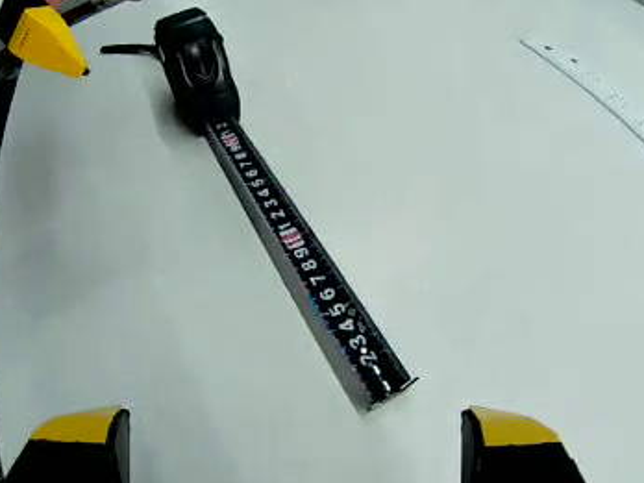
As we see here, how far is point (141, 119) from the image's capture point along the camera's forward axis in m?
0.304

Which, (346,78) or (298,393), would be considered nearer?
(298,393)

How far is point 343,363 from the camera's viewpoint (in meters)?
0.192

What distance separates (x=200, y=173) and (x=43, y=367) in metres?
0.171

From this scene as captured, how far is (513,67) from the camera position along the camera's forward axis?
0.340 m

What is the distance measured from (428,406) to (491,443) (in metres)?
0.105

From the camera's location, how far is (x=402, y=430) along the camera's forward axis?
0.572 ft

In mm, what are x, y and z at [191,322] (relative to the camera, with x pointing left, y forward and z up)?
(71, 205, -45)

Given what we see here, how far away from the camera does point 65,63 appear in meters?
0.144

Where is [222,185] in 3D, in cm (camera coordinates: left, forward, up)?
(6.7, 25.8, 3.8)

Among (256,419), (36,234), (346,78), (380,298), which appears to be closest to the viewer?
(256,419)

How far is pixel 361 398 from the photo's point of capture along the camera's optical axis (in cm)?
18.3

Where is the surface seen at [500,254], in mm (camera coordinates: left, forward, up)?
(-111, 226, -8)

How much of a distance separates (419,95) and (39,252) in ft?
1.064

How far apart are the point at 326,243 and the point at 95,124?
247 millimetres

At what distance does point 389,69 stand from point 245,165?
0.571 ft

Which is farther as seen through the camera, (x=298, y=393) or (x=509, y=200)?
(x=509, y=200)

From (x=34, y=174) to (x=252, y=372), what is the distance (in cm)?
26.7

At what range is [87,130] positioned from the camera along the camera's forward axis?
0.304 m

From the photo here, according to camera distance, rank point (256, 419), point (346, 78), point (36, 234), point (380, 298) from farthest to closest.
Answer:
point (346, 78), point (36, 234), point (380, 298), point (256, 419)

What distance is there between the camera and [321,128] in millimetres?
286

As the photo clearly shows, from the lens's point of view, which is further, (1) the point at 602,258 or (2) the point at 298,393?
(1) the point at 602,258

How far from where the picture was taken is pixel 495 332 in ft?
0.654
